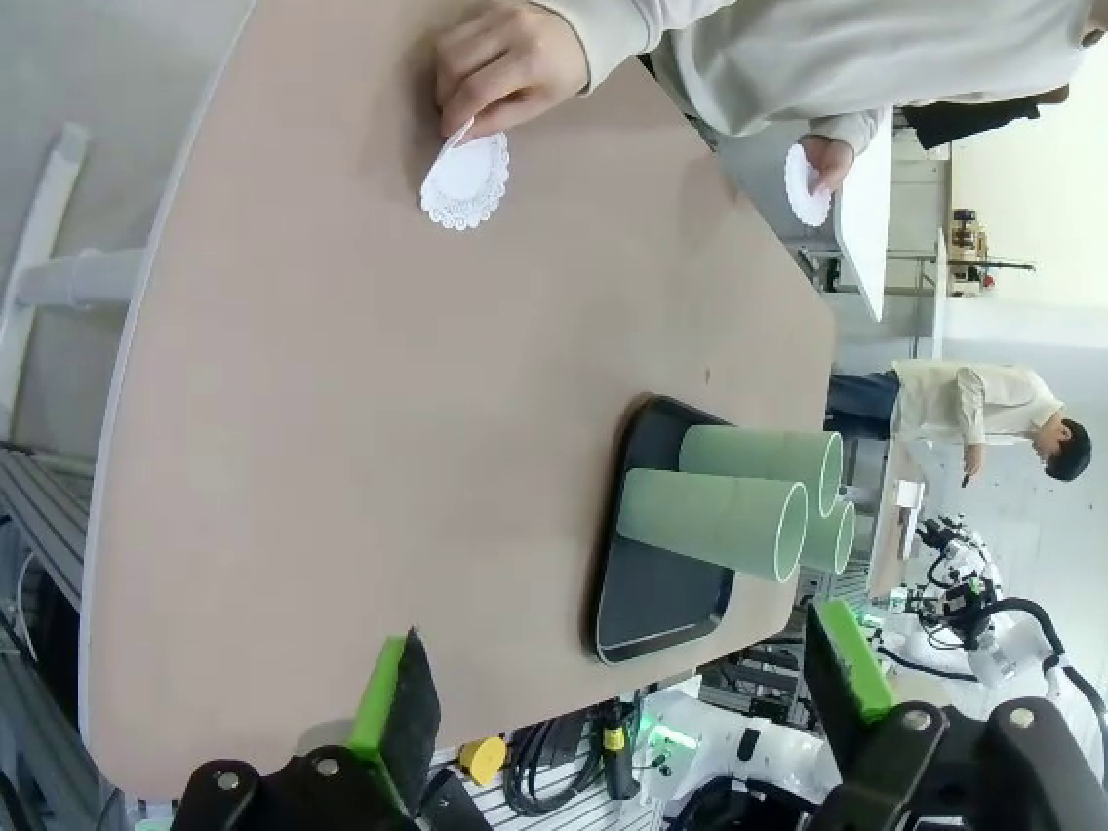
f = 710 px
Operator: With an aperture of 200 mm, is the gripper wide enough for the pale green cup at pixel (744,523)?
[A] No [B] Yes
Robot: B
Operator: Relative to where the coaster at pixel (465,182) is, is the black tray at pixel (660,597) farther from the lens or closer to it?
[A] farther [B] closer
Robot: A
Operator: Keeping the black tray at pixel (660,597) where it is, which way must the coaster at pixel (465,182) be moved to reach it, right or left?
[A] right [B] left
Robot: A
